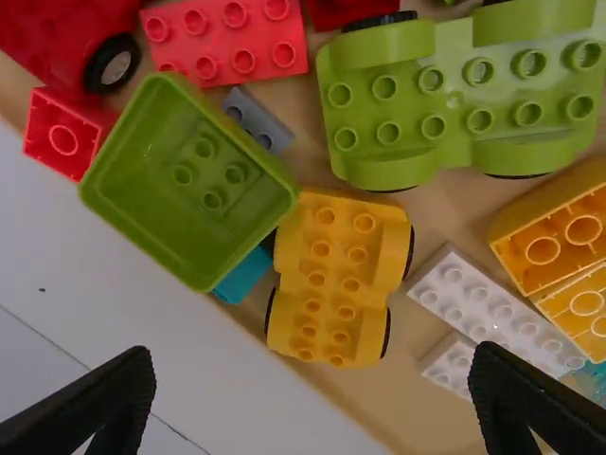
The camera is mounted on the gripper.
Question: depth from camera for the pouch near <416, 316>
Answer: no pouch in this image

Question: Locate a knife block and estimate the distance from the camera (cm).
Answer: not in the image

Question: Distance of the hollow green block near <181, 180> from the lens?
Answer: about 15.5 cm

